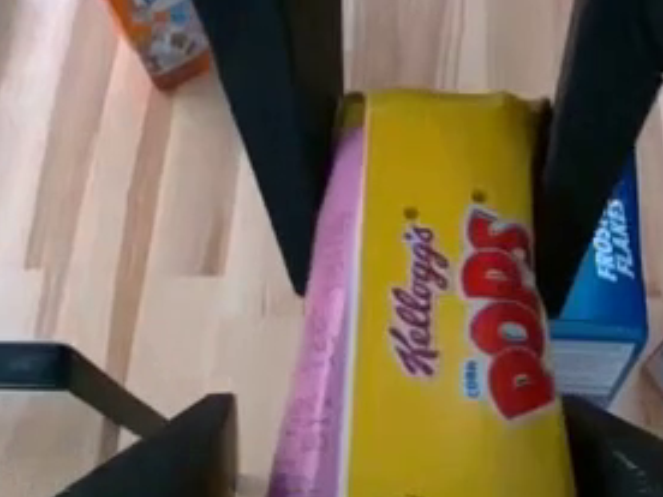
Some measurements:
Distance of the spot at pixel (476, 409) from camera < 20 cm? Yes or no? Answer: yes
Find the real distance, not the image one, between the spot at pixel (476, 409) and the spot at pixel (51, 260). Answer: 38.1 cm
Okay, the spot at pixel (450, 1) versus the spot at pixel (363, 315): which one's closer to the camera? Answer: the spot at pixel (363, 315)
